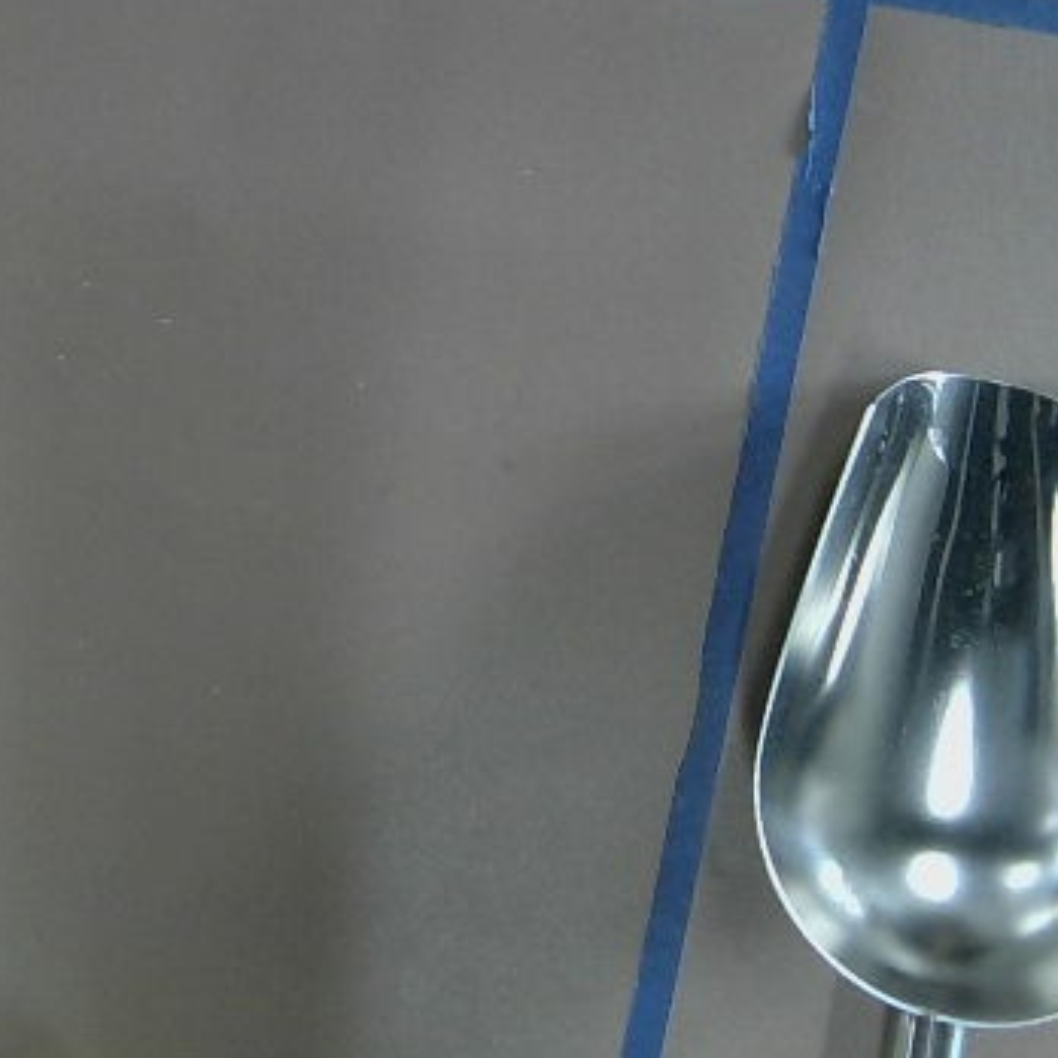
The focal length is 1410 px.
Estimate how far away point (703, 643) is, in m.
0.360
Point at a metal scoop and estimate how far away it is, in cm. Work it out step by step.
Location: (968, 755)
Endpoints: (968, 378), (968, 1026)
Apparent size = 1026 − 378 = 648 px
Actual size ≈ 15.0 cm
Distance from the camera = focal length × actual size / apparent size = 1410 × 15.0 / 648 = 32.6 cm
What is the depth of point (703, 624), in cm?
36.0
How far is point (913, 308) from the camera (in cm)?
35.5
